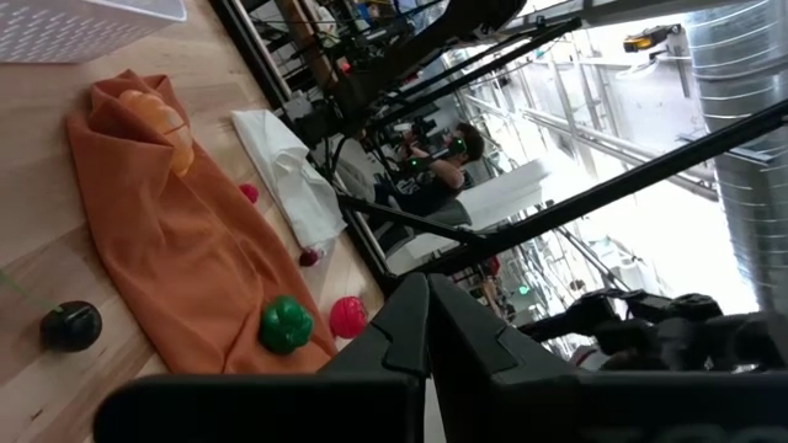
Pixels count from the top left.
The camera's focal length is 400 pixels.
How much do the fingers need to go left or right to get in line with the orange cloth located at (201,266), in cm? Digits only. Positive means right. -16.8
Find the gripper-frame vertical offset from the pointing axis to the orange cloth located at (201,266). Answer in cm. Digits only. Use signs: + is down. 8.5
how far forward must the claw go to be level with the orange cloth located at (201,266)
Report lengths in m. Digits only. 0.192
